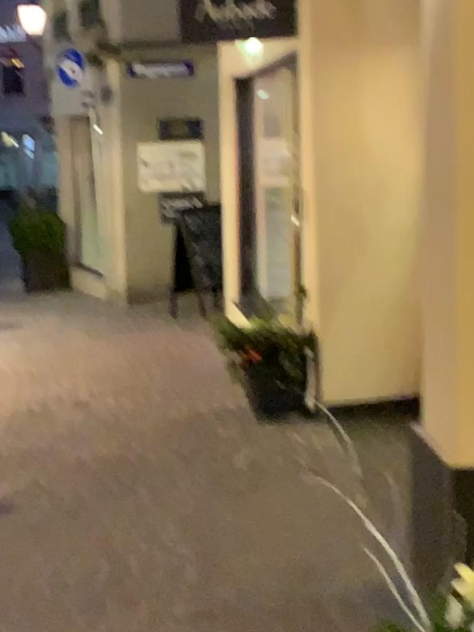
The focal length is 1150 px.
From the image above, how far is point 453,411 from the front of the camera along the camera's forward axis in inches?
146

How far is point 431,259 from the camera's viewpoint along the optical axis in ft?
12.3

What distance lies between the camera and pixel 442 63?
3.51 meters

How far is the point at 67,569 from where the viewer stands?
413 cm

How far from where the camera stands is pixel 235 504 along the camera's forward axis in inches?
186

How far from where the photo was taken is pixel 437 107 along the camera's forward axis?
11.7 feet

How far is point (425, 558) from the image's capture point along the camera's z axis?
3609 millimetres
